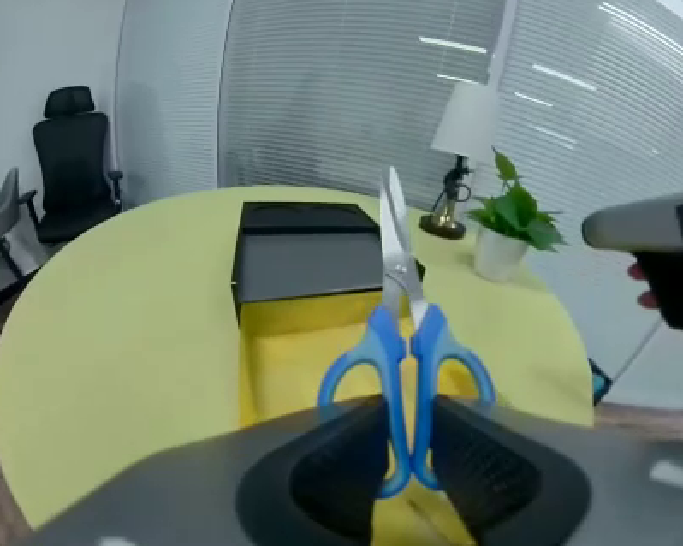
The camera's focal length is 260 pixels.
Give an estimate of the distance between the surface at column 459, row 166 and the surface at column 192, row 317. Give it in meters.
0.629 m
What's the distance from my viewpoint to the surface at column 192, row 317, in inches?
11.8 in
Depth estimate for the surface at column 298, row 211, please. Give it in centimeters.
42.9 cm
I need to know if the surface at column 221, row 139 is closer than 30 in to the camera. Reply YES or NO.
NO
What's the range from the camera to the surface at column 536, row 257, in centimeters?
78.1 cm
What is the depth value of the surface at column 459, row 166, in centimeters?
57.0 cm
